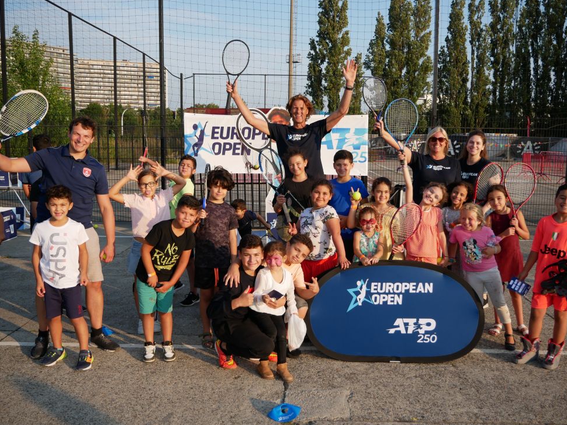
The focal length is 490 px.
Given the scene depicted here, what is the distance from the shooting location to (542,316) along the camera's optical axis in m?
4.17

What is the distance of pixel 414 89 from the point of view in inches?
993

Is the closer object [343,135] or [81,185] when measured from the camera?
[81,185]

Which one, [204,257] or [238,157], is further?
[238,157]

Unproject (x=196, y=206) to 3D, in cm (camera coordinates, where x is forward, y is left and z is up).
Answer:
(418, 74, 5)

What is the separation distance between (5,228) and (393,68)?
25025 millimetres

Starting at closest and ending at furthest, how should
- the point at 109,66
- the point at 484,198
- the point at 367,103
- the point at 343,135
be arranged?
1. the point at 484,198
2. the point at 367,103
3. the point at 343,135
4. the point at 109,66

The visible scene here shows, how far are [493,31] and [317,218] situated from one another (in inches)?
1365

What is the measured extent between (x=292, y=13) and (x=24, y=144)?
1540 cm

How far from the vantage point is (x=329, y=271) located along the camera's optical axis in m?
4.14

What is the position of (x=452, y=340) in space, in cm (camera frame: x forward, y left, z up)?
(416, -143, -109)

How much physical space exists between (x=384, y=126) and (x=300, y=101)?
124cm

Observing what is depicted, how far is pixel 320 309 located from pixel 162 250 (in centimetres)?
144

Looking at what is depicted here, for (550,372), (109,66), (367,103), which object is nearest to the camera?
(550,372)

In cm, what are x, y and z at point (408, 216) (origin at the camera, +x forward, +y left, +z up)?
(416, -107, -4)

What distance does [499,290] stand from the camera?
14.6 feet

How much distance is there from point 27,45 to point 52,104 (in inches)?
101

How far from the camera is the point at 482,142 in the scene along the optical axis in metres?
5.22

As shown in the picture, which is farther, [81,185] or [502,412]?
[81,185]

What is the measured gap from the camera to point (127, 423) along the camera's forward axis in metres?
3.22

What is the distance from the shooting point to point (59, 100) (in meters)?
23.3

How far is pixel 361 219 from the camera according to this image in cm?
437

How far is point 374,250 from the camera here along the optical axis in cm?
446
